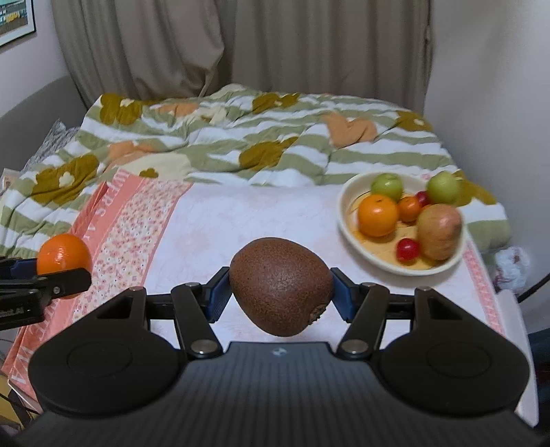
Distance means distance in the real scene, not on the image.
Distance (pixel [238, 88], pixel [346, 413]): 55.7 in
Distance (pixel [94, 31], pixel [393, 252]): 70.1 in
Distance (pixel [470, 228], pixel [195, 42]): 54.0 in
camera range to pixel [346, 413]: 1.4 in
closer: pixel [470, 228] or pixel [195, 42]: Pixel [470, 228]
proximity winner pixel [94, 31] vs pixel [344, 208]: Pixel [344, 208]
